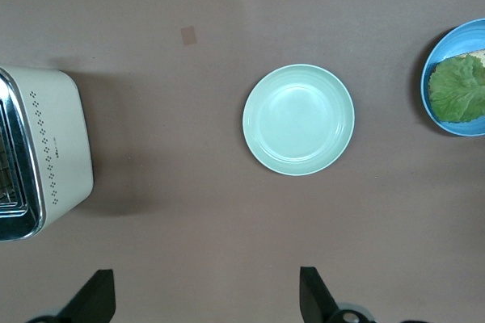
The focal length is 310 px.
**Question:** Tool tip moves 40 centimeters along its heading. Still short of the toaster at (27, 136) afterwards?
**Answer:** No

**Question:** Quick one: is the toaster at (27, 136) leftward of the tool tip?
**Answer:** Yes

